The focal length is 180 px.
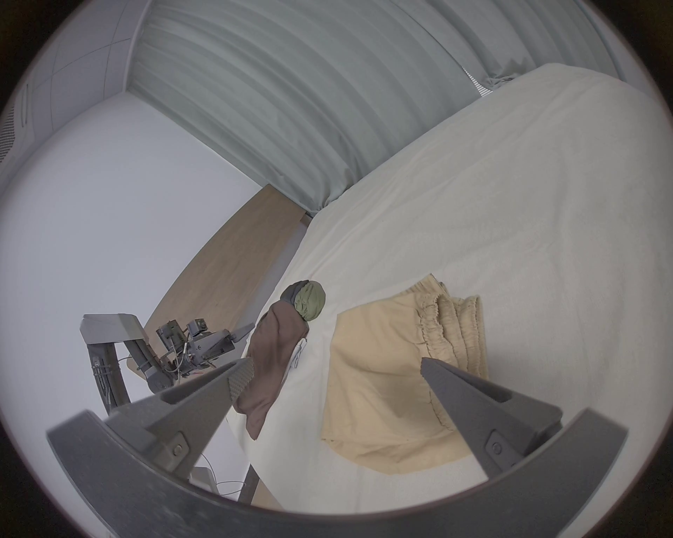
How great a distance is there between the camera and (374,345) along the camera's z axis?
0.875 ft

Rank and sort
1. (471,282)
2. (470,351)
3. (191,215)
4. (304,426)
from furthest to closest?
1. (191,215)
2. (304,426)
3. (471,282)
4. (470,351)

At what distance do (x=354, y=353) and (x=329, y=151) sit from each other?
1.193 metres

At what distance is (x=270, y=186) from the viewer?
1337mm

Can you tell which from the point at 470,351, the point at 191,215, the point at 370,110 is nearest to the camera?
the point at 470,351

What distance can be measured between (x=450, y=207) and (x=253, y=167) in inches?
55.54

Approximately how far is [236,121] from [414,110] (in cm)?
118.1

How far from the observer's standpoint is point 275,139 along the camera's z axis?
1.059 metres

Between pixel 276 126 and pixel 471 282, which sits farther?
pixel 276 126

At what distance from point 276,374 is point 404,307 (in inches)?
15.12

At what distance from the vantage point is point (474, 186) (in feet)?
1.025

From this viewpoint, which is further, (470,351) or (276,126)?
(276,126)

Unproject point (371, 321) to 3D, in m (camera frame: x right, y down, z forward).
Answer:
(0.059, 0.086, 0.296)

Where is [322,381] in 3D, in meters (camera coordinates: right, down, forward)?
(-0.027, 0.228, 0.335)

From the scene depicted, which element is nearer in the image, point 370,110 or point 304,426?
point 304,426

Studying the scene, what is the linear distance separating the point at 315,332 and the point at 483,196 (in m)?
0.498

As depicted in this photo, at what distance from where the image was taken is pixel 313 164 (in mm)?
1159

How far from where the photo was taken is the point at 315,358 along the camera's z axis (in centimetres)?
40.0

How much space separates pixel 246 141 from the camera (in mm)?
1079

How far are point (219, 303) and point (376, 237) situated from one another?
0.850 m

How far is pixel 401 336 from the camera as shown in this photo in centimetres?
24.3

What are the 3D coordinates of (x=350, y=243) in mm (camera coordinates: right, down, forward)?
(51, -90, 619)

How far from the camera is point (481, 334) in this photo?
0.564 feet
